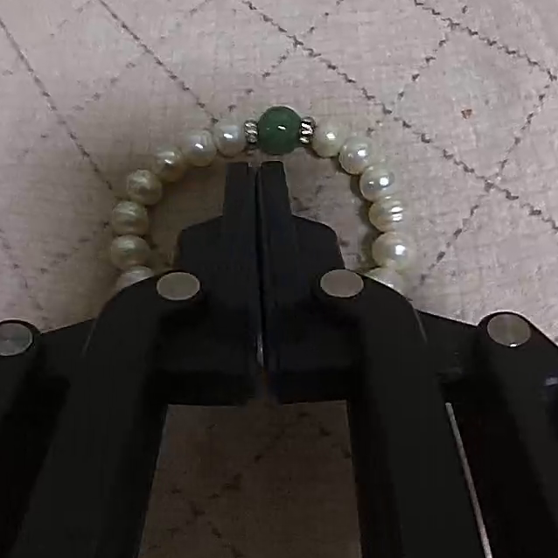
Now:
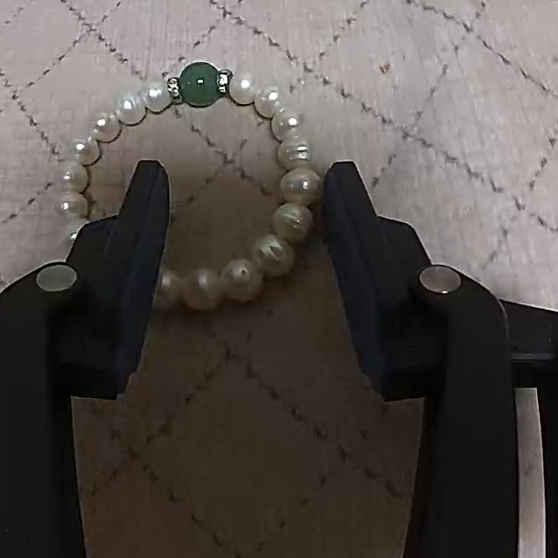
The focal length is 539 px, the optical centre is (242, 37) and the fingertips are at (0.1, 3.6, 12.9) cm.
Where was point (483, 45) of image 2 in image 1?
out of view
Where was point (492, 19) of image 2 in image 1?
out of view
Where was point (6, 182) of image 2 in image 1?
[54, 217]
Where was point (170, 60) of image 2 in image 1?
[237, 92]
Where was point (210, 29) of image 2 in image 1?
[280, 59]
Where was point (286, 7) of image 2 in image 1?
[361, 40]
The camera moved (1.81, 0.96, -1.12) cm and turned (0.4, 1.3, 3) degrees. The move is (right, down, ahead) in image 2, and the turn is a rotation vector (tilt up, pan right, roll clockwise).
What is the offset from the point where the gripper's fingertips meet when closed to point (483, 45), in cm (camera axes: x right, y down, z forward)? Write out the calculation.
In image 1: out of view, so can't triangulate
Estimated depth ≈ 14.0 cm
Right of the camera ≈ 6.7 cm
Down from the camera ≈ 0.2 cm
Offset = (right, down, depth) - fingertips = (6.7, 0.2, 14.0) - (0.1, 3.6, 12.9) = (6.6, -3.4, 1.1) cm
Between the fingers? no
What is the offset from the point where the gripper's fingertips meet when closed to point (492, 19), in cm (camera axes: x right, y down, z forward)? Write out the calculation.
In image 1: out of view, so can't triangulate
Estimated depth ≈ 14.5 cm
Right of the camera ≈ 7.3 cm
Down from the camera ≈ -0.5 cm
Offset = (right, down, depth) - fingertips = (7.3, -0.5, 14.5) - (0.1, 3.6, 12.9) = (7.2, -4.1, 1.6) cm
Between the fingers? no
